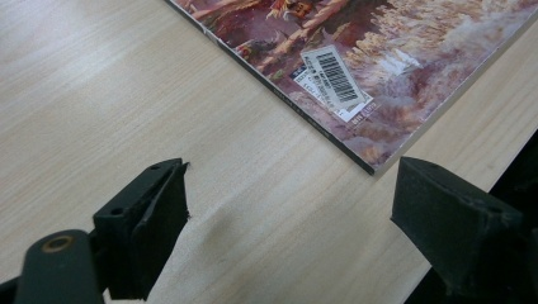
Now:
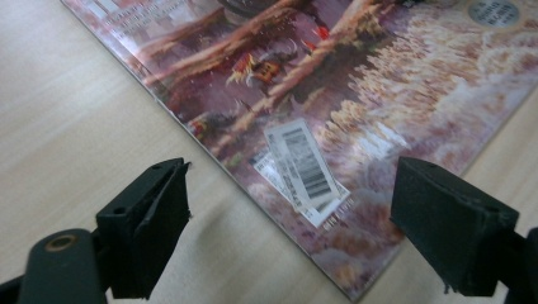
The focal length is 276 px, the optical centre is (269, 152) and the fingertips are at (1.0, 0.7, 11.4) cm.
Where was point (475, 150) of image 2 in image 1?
[476, 67]
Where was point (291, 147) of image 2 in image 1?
[323, 66]
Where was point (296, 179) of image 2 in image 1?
[329, 88]
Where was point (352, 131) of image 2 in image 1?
[374, 55]
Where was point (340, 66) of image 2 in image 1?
[364, 6]
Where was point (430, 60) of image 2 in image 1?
[441, 1]
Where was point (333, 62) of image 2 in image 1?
[357, 3]
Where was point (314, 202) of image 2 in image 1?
[344, 104]
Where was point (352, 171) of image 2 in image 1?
[374, 83]
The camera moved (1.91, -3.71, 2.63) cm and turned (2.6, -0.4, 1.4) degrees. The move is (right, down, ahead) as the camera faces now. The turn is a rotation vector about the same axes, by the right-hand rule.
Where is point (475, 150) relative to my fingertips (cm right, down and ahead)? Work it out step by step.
In image 1: (476, 67)
Lens distortion: small
Corrected for the turn = (476, 67) rotated by (-2.6, 0.4, -1.4) degrees = (474, 75)
Disparity in y = 75 - 150 = -75 px
Pixels from centre = 75 - 152 = -77 px
Depth = (focal length × move down - pixels from centre × move ahead) / disparity = (276 × (-3.71) - (-77) × 2.63) / (-75) = (-1023.96 - (-202.51)) / (-75) = -821.45 / (-75) = 11.0 cm
Right of the camera = (x - centre x) × depth / focal length = (475 - 269) × 11.0 / 276 = 8.2 cm
Down from the camera = (y - centre y) × depth / focal length = (150 - 152) × 11.0 / 276 = -0.1 cm
Offset = (right, down, depth) - fingertips = (8.2, -0.1, 11.0) - (1.0, 0.7, 11.4) = (7.2, -0.8, -0.4) cm
Would closing now pinch that exact spot? no
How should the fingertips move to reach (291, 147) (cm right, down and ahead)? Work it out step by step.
In image 1: (323, 66)
Lens distortion: small
Corrected for the turn = (323, 66) rotated by (-2.6, 0.4, -1.4) degrees = (322, 78)
Disparity in y = 78 - 147 = -69 px
Pixels from centre = 78 - 152 = -74 px
Depth = (focal length × move down - pixels from centre × move ahead) / disparity = (276 × (-3.71) - (-74) × 2.63) / (-69) = (-1023.96 - (-194.62)) / (-69) = -829.34 / (-69) = 12.0 cm
Right of the camera = (x - centre x) × depth / focal length = (291 - 269) × 12.0 / 276 = 1.0 cm
Down from the camera = (y - centre y) × depth / focal length = (147 - 152) × 12.0 / 276 = -0.2 cm
Offset = (right, down, depth) - fingertips = (1.0, -0.2, 12.0) - (1.0, 0.7, 11.4) = (0.0, -0.9, 0.6) cm
Would closing now pinch that exact spot? maybe
